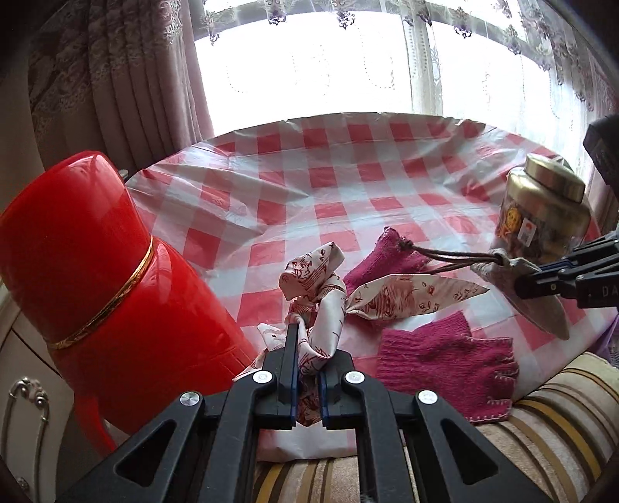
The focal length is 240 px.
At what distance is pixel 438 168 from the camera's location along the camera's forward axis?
0.48m

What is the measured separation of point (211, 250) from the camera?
1.187ft

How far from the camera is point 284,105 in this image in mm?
548

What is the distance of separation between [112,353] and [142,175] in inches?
13.33

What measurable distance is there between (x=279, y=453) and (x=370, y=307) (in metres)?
0.15

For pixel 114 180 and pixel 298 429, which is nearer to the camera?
pixel 114 180

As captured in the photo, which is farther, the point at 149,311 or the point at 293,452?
the point at 293,452

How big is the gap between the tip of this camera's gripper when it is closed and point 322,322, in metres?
0.03

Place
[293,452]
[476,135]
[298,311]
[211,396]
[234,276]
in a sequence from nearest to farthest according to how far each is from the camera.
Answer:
[211,396] → [298,311] → [293,452] → [234,276] → [476,135]

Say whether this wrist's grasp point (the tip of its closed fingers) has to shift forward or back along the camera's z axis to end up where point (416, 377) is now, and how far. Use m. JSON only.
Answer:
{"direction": "forward", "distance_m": 0.045}

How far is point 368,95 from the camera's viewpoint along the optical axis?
20.15 inches

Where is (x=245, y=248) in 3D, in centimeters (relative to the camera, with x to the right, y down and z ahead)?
(-10.0, -3.1, 38.8)

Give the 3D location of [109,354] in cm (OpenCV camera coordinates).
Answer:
(-8.3, 3.7, 7.1)

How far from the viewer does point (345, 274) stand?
1.015 feet

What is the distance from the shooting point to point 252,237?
0.41 meters

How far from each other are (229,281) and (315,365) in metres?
0.27

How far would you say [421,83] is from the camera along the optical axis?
0.48 metres

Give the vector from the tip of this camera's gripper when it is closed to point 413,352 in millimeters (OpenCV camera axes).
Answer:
(99, 43, 62)

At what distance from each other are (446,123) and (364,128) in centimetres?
25.1

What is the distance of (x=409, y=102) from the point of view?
0.52m

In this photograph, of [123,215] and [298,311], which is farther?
[298,311]

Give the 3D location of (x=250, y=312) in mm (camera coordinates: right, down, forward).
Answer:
(-67, 55, 285)

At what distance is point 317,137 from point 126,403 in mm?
590

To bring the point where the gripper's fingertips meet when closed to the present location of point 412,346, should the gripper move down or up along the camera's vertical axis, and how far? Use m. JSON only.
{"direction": "down", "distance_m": 0.039}

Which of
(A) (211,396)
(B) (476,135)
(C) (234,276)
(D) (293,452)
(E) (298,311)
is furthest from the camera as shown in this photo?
(B) (476,135)

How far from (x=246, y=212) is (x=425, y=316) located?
34.2 centimetres

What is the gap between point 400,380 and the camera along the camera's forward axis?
17.5 cm
